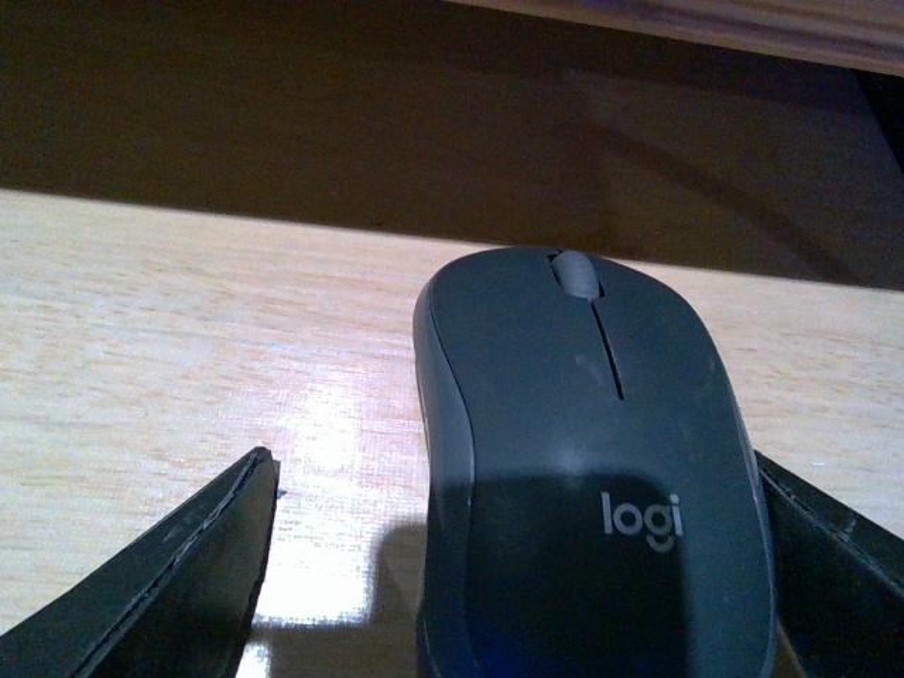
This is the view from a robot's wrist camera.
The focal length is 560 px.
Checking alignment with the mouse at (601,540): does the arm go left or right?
That's right.

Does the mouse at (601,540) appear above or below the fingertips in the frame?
The mouse at (601,540) appears below the fingertips in the frame.

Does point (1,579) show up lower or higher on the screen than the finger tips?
In the 2D image, point (1,579) appears lower than the finger tips.

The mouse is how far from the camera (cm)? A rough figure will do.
Depth: 8 centimetres.

